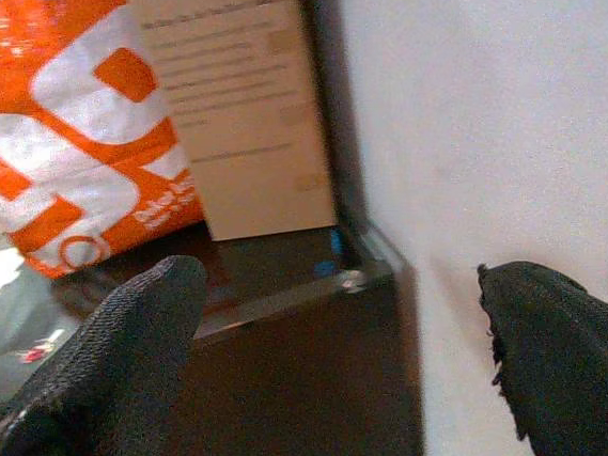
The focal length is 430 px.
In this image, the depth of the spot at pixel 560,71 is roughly 20.6 centimeters.
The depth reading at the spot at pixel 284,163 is 52.5 centimeters.
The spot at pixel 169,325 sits 8.0 centimeters from the camera.
